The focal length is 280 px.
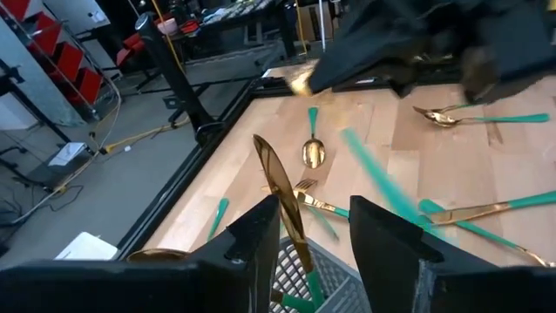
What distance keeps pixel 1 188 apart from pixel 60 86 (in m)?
1.305

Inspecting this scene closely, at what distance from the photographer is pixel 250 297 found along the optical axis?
0.062 m

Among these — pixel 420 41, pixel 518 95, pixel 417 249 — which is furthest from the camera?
pixel 518 95

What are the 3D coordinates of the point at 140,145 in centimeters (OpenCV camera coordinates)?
(-137.6, -11.3, 283.1)

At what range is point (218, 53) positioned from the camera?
4.056m

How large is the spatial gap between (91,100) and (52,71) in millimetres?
510

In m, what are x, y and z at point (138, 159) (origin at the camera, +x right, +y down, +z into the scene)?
(-1.305, 0.025, 2.633)

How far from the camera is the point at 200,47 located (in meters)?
4.134

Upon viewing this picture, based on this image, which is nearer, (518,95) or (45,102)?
(518,95)

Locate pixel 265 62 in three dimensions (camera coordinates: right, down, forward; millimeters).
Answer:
(-150, -1120, 3371)

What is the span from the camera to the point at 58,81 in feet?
11.145

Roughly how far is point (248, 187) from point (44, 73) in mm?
3838

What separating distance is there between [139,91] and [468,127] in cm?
443.7

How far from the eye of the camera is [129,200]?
218.2cm

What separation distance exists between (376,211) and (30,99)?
3.965 meters

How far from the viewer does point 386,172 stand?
1.482 ft

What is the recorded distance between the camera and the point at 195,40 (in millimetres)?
2157

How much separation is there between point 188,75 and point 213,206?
381.0 centimetres

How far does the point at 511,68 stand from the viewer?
0.164 m

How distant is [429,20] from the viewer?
0.565 feet

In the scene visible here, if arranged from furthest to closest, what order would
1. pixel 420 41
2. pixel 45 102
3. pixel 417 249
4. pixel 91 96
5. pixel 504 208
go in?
1. pixel 91 96
2. pixel 45 102
3. pixel 504 208
4. pixel 420 41
5. pixel 417 249

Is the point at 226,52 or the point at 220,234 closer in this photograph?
the point at 220,234

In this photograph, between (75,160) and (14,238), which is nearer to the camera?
(14,238)
